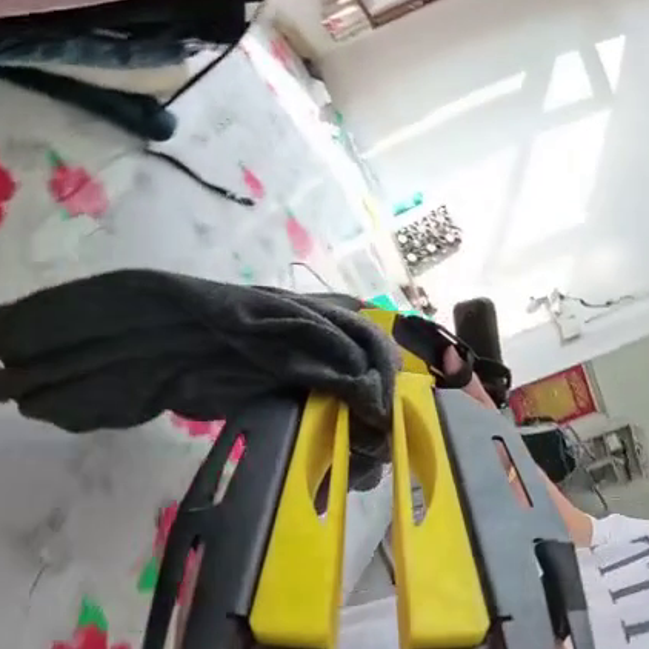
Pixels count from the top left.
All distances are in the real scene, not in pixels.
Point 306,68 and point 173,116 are 6.6 feet apart.
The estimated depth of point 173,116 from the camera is 2.2 feet.
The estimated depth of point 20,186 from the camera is 1.3 feet.
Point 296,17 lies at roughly 6.7 feet from the camera.
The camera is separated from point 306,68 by 7.6 feet.
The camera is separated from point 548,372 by 7.3 feet.
